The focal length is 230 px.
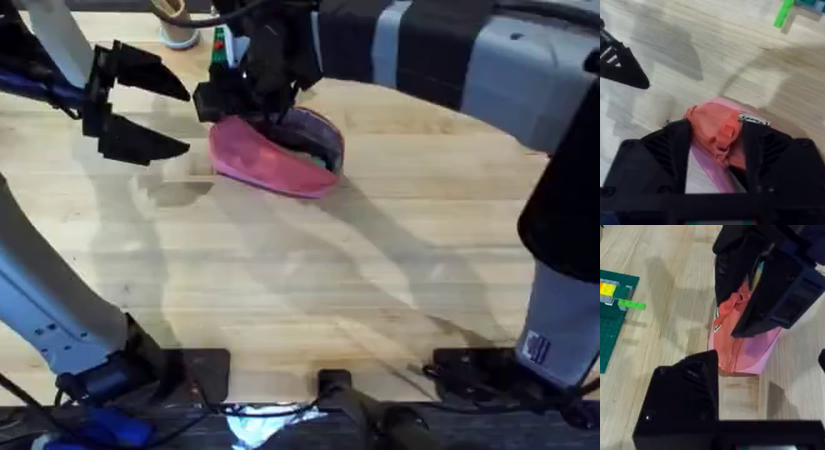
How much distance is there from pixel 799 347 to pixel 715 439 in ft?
0.890

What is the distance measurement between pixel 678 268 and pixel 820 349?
260 millimetres

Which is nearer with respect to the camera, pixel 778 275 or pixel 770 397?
pixel 778 275

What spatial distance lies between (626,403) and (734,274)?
0.197m

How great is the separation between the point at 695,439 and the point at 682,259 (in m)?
0.340

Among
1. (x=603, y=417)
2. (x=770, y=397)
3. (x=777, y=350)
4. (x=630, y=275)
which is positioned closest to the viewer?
(x=603, y=417)

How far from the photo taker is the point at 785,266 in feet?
0.559

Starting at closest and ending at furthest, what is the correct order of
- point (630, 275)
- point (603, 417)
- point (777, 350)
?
point (603, 417), point (777, 350), point (630, 275)

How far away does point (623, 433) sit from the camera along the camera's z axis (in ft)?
0.861

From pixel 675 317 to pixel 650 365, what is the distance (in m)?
0.081

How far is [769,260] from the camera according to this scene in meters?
0.177

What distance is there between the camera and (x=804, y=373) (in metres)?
0.323

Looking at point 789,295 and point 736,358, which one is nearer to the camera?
point 789,295

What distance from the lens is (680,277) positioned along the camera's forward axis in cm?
37.3

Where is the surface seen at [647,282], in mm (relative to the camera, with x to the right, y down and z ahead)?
(-102, -86, 361)

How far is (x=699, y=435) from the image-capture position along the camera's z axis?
0.106 metres

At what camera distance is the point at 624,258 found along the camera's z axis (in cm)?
37.8

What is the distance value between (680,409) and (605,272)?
30.7 centimetres

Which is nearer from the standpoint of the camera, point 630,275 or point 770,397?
point 770,397

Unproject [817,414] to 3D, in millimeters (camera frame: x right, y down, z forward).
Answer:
(139, 103, 299)

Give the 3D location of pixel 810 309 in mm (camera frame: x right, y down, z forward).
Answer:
(163, -46, 376)

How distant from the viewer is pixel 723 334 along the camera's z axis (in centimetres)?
27.1

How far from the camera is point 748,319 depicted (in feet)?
0.673
